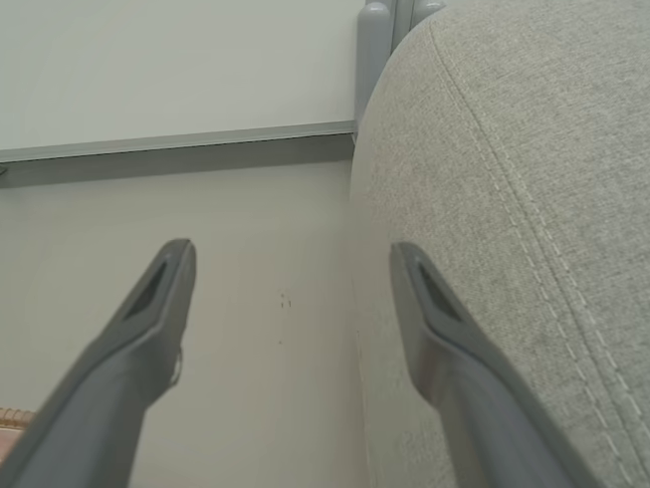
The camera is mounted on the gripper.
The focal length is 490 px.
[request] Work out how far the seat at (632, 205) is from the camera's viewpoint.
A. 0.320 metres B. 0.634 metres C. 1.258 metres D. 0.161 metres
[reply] D
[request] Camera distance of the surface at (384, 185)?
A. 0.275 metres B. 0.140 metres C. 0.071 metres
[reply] A
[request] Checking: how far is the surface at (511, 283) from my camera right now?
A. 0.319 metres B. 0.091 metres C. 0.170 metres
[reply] C
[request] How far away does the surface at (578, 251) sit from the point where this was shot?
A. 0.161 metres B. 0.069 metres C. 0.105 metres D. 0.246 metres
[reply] A
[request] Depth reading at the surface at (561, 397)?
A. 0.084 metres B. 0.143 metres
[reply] B
